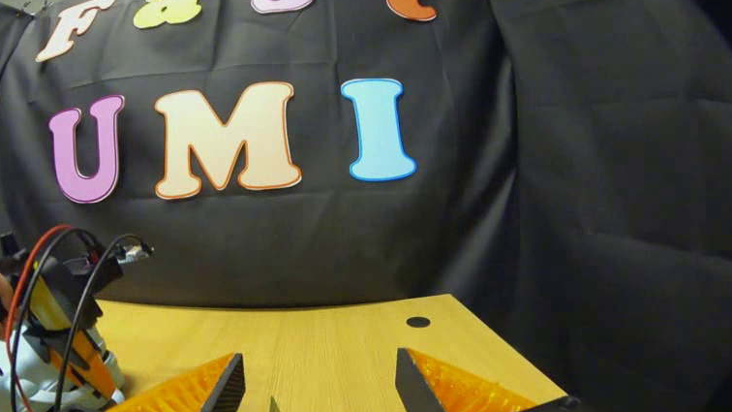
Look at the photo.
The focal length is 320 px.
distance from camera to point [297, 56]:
72.3 cm
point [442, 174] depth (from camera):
78.9 cm
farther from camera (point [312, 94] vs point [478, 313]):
Point [478, 313]
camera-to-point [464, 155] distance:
80.9 cm
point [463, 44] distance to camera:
81.8 cm
